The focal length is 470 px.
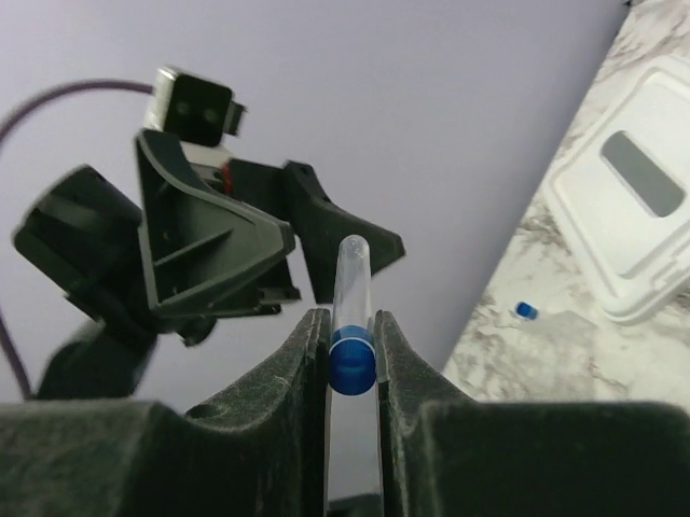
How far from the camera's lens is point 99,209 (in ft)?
1.015

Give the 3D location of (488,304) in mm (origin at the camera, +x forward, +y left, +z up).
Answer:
(645, -202, -64)

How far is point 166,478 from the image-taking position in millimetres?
37

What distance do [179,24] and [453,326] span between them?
0.574 meters

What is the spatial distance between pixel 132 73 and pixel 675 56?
0.655m

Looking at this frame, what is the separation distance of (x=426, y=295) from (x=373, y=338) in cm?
60.4

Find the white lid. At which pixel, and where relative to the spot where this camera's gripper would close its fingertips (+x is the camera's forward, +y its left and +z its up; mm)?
[687, 183], offset (251, -305, 87)

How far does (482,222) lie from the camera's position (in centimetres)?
71.3

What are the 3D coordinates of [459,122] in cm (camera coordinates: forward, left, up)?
(68.8, -17.2, 20.3)

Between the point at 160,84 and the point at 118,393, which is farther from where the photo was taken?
the point at 118,393

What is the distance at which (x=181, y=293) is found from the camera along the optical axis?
22.0 cm

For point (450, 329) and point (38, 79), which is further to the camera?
point (450, 329)

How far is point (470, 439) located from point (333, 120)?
664 millimetres

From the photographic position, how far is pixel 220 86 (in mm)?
302

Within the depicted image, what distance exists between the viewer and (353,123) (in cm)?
66.6

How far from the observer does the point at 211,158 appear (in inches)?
11.84

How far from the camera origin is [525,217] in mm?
659

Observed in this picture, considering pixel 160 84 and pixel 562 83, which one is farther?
pixel 562 83
